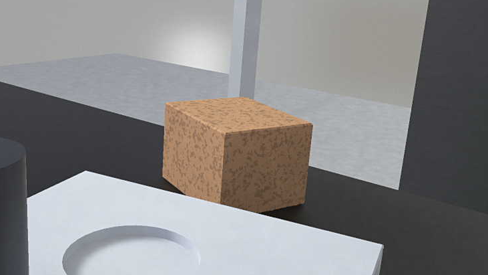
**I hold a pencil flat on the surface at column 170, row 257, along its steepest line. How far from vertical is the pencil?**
~90 deg

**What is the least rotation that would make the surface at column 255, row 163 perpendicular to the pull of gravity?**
~90 deg

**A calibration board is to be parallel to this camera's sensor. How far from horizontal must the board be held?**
~73 deg

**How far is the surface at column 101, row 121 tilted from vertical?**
~90 deg

